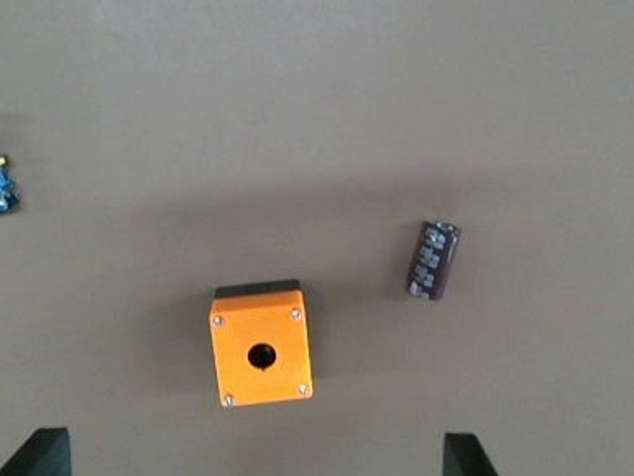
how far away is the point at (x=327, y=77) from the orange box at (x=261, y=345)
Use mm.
approx. 217 millimetres

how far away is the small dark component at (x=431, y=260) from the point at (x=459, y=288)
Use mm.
approx. 50 millimetres

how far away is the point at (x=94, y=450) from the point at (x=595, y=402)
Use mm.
approx. 460 millimetres

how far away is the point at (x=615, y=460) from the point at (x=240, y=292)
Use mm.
approx. 397 millimetres

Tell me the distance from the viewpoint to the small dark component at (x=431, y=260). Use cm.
approx. 52.4 centimetres

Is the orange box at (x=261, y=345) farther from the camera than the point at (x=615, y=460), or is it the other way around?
the point at (x=615, y=460)

